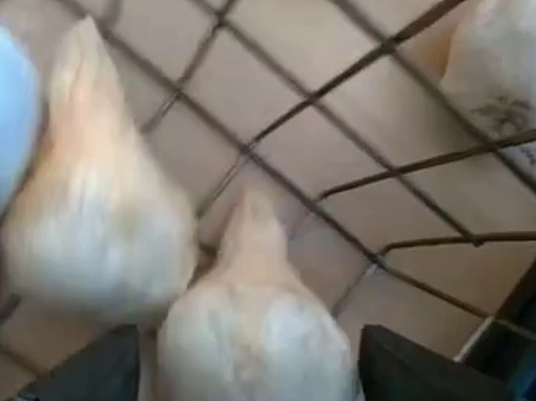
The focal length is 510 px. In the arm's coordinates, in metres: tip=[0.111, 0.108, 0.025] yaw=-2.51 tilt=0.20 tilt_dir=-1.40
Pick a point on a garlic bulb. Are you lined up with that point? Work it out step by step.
Garlic bulb: pixel (250, 368)
Going straight down, the gripper lands at: (263, 346)
Error right in the picture ~ -0.006 m
Error up in the picture ~ 0.002 m
Picture right, in the arm's axes = (cos(yaw), sin(yaw)) = (cos(-2.51), sin(-2.51)) = (-0.807, -0.590)
Picture up, in the arm's axes = (-sin(yaw), cos(yaw)) = (0.590, -0.807)
Move = error right * picture right + error up * picture up = -0.006 * (-0.807, -0.590) + 0.002 * (0.590, -0.807) = (0.006, 0.002) m
Goal = tip + move = (0.111, 0.108) + (0.006, 0.002) = (0.117, 0.110) m
Length of the move = sqrt(0.006**2 + 0.002**2) = 0.006 m
Lined up (within 0.02 m)? 0.006 < 0.02, so yes
